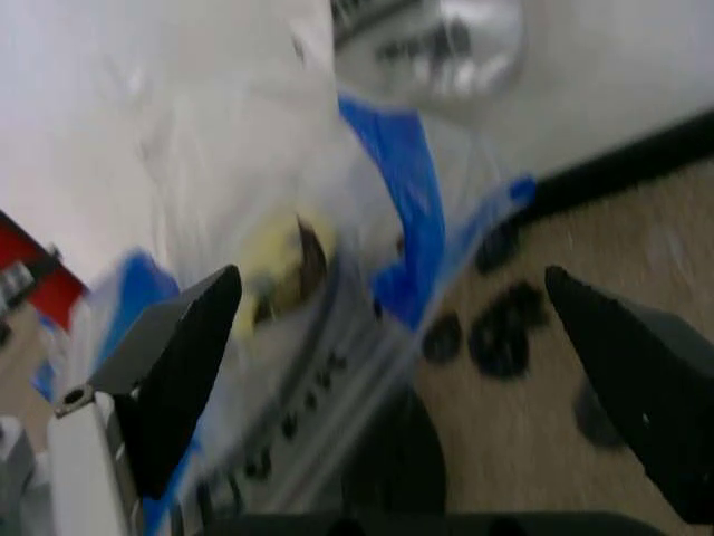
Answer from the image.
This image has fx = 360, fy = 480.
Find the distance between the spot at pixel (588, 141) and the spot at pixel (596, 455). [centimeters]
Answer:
27.1
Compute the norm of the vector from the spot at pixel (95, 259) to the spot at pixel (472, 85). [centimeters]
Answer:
76.9
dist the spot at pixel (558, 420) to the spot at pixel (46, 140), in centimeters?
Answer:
78.8
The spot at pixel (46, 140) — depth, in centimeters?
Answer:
58.3
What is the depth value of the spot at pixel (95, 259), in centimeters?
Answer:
75.5
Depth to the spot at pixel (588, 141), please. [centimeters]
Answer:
43.6
